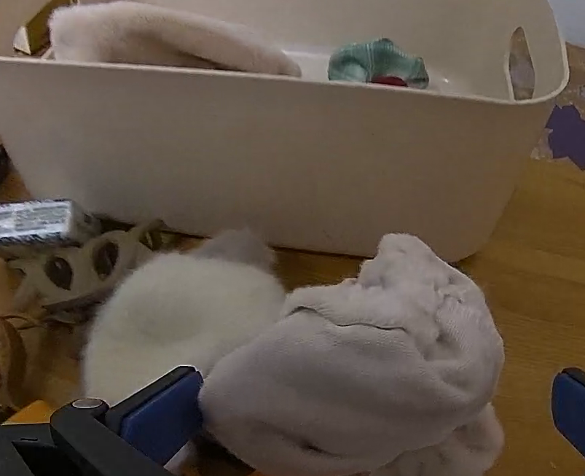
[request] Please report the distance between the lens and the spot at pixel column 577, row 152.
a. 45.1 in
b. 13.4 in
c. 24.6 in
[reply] b. 13.4 in
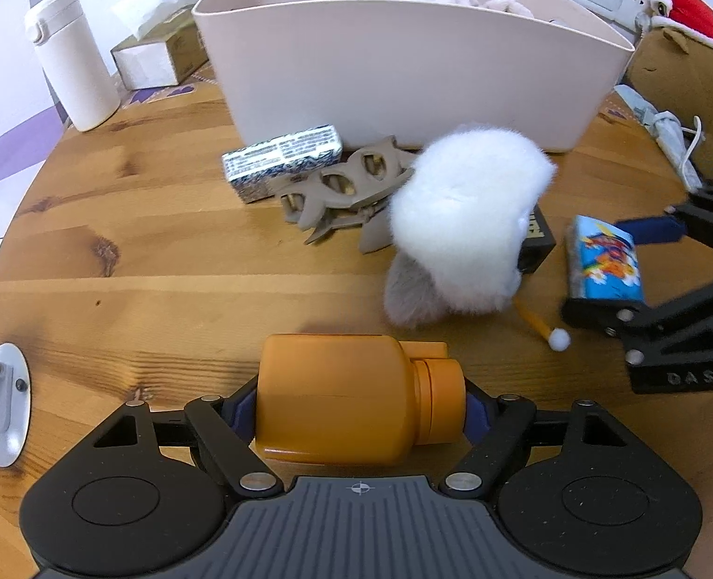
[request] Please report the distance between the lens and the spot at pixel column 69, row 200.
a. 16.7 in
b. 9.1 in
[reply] b. 9.1 in
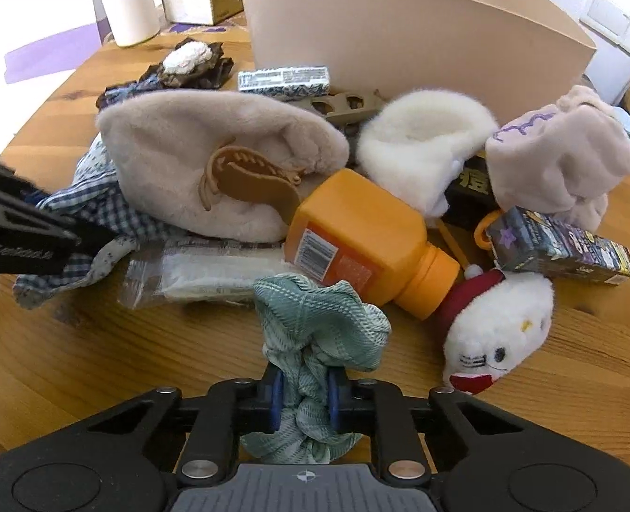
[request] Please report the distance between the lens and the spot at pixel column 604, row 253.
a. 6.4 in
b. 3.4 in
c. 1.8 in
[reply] a. 6.4 in
